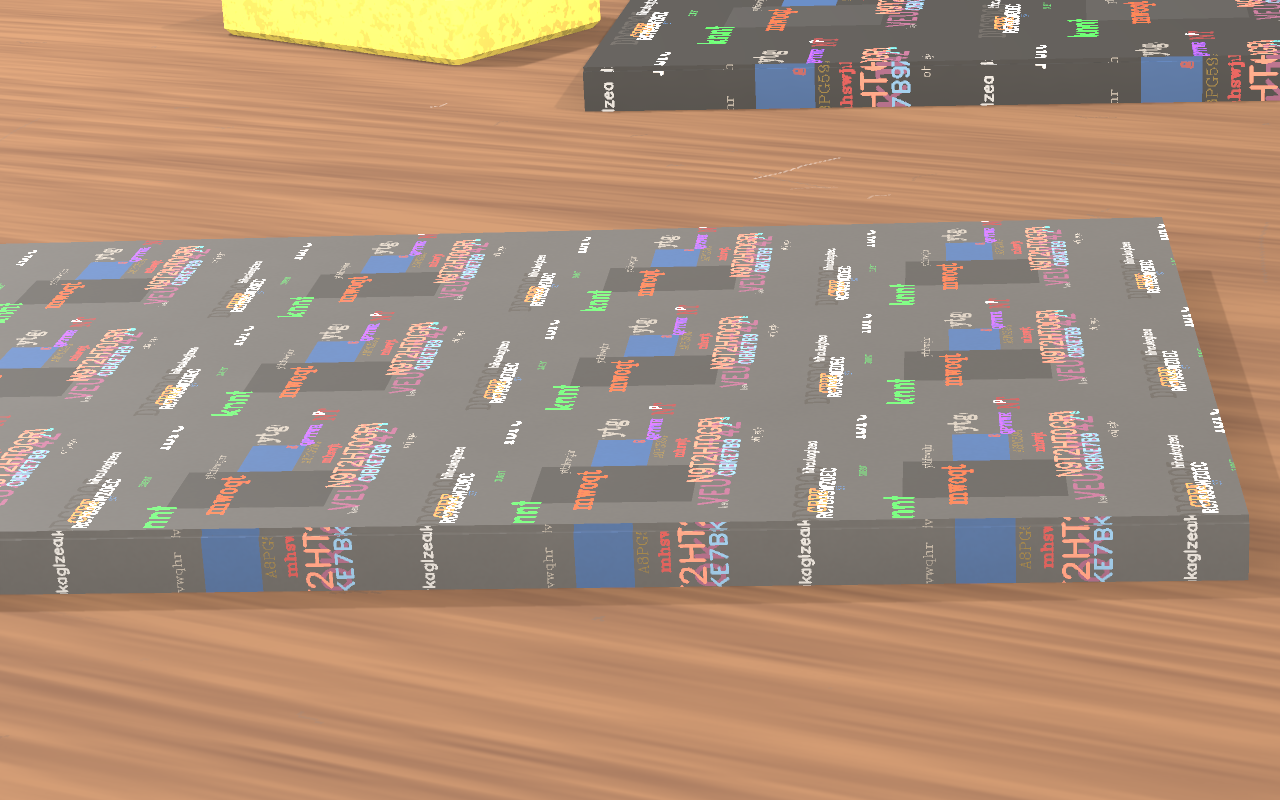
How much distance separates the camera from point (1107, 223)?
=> 578 mm
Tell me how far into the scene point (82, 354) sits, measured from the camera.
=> 529 mm
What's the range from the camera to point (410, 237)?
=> 593 mm
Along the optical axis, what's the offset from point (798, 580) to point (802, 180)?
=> 222 mm
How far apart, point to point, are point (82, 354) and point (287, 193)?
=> 147 mm
